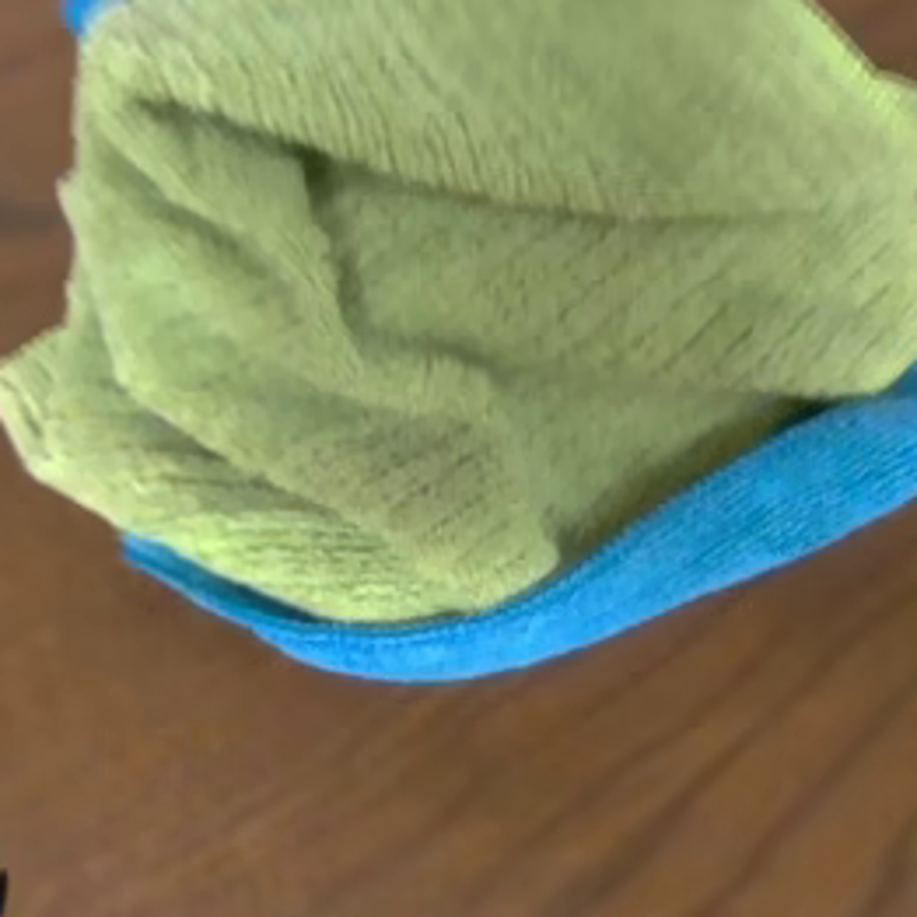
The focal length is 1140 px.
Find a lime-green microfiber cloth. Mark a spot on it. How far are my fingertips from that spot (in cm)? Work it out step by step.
Where the fingertips would meet: at (516, 874), depth ~ 9.5 cm
Lime-green microfiber cloth: at (495, 194), depth ~ 24.5 cm
Forward = object depth - fingertip depth = 24.5 - 9.5 = 15.0 cm
Right of the fingertips ~ -0.5 cm
Down from the fingertips ~ -9.1 cm
Straight-line distance = sqrt(forward**2 + right**2 + down**2) = sqrt(15.0**2 + (-0.5)**2 + (-9.1)**2) = 17.6 cm
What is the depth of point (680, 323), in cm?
24.9
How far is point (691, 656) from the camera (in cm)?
25.5
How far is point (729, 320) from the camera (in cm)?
25.1
